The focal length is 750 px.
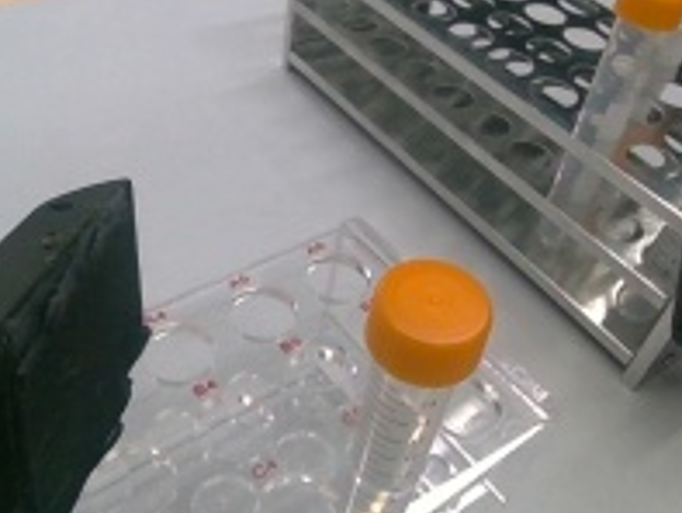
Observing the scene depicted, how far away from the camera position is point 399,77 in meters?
0.333

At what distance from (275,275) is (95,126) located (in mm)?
190

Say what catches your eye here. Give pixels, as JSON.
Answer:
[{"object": "clear plastic rack", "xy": [282, 490]}]

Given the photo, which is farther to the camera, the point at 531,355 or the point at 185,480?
the point at 531,355

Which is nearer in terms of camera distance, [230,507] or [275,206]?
[230,507]

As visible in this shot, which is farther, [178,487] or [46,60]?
[46,60]

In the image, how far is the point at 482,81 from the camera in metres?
0.289

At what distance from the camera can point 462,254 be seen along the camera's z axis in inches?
12.59

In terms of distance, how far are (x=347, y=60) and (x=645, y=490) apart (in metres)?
0.229

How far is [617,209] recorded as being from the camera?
264 mm

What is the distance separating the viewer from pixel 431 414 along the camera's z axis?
0.140 m

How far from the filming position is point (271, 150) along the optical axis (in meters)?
0.355

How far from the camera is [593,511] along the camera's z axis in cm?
24.4

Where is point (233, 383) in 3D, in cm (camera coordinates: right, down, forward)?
(-2.5, 2.9, 17.6)

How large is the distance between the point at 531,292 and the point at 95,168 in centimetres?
19.5

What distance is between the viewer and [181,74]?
0.390 metres

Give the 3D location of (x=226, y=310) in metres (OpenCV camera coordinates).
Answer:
(-0.029, 0.013, 0.189)

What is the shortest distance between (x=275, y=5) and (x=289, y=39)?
7.8 cm
